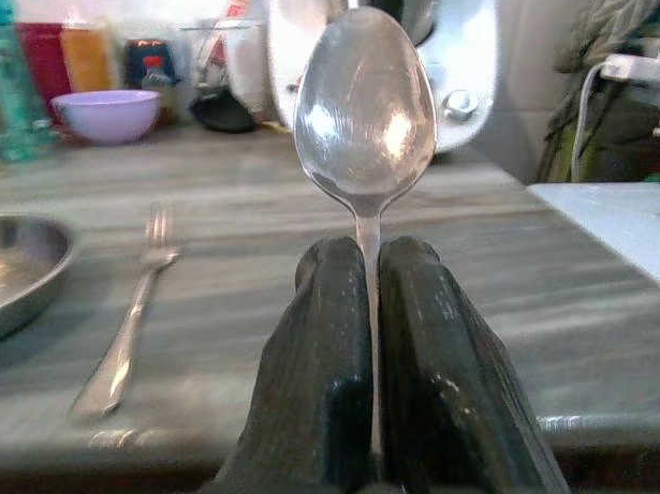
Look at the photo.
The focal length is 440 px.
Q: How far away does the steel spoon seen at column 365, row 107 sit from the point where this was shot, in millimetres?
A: roughly 121 millimetres
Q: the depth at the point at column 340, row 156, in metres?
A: roughly 0.122 metres
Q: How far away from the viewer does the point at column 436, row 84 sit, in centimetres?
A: roughly 52.8 centimetres
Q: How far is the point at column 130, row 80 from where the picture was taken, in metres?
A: roughly 0.697 metres
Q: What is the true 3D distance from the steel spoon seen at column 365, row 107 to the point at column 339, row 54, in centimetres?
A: roughly 1.8 centimetres
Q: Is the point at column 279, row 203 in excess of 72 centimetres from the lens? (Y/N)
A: N
